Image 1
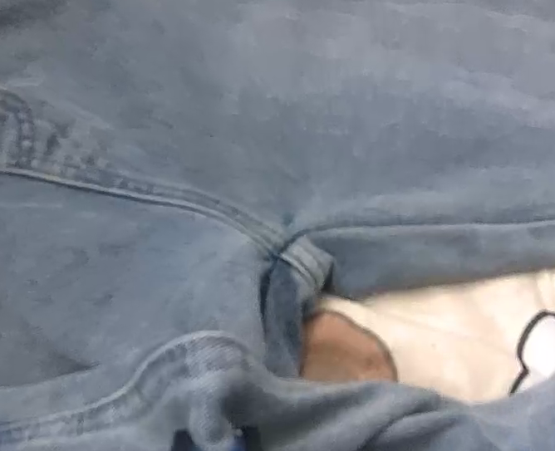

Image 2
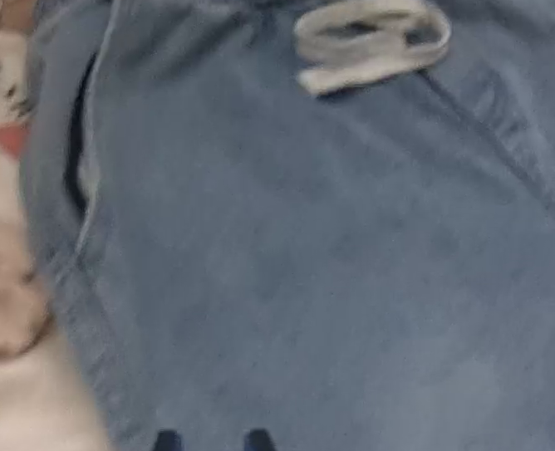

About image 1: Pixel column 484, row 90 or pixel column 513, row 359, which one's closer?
pixel column 513, row 359
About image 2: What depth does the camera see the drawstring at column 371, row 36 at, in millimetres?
314
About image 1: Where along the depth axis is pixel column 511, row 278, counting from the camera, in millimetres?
275
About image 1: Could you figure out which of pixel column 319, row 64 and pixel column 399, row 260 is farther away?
pixel column 319, row 64
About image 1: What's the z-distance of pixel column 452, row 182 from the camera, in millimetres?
284
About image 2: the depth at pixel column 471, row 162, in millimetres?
306
